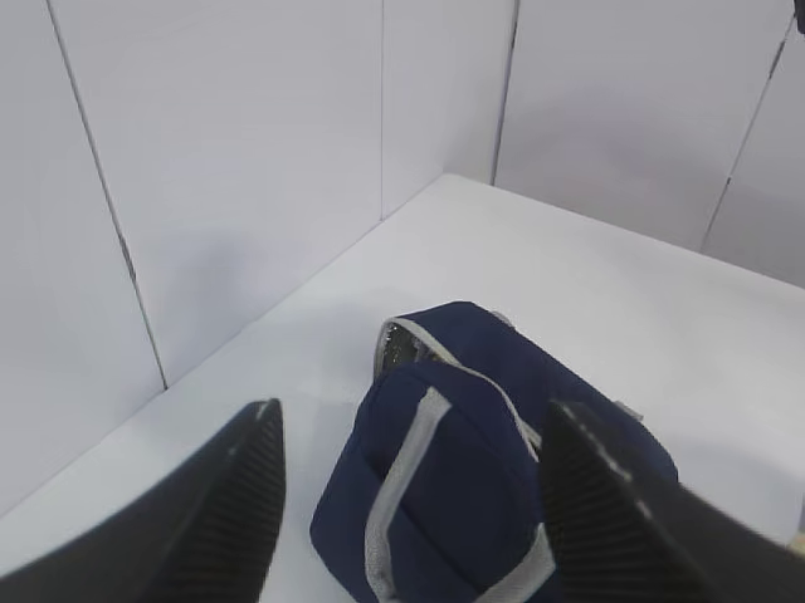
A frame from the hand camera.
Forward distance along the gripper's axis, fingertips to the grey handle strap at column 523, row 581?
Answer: Roughly 0.149 m.
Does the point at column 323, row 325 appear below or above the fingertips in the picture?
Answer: The point at column 323, row 325 appears above the fingertips in the picture.
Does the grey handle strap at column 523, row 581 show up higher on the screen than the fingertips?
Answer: No.
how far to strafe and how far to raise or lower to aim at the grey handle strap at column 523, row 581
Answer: Translate 0.060 m to the right and 0.192 m down.
